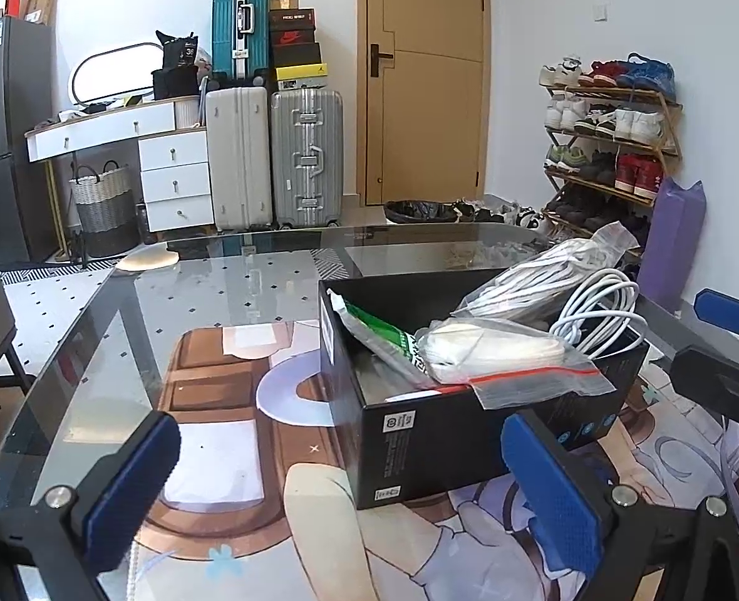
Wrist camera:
Prompt: What's the camera's distance to the cartoon-print mat at column 245, row 574?
Response: 0.14m.

Prompt: What is the direct line distance between the black cardboard box at column 445, row 436 and the cartoon-print mat at column 245, row 574?
Response: 0.11m.

Prompt: Estimate the distance that separates the green packet at column 382, row 333 and the point at column 268, row 198.
Response: 1.77m.

Prompt: Which one is more distant from the lens: the black cardboard box at column 445, row 436 or the point at column 268, row 198?
Response: The point at column 268, row 198.

Prompt: Which is more close to camera, the point at column 588, row 92 or the point at column 552, row 277?
Response: The point at column 552, row 277.

Prompt: Estimate the distance from the camera to the green packet at column 382, row 333.
Response: 0.19m.

Prompt: How far back from the lens is the shoe rack at column 608, row 148?
Response: 1.40m.

